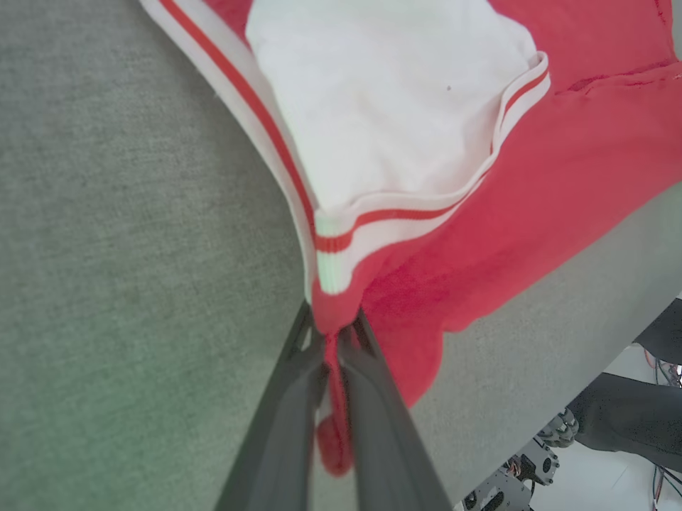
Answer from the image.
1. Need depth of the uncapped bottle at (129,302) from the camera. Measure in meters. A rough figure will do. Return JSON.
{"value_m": null}
2. Point to the garment, then give the depth in meters. Return JSON.
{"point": [523, 184], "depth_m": 0.19}
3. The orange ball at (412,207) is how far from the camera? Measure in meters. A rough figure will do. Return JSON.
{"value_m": null}
4. Figure out whether the surface at (169,457) or the surface at (558,184) is nearer the camera. Return JSON.
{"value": "surface at (169,457)"}
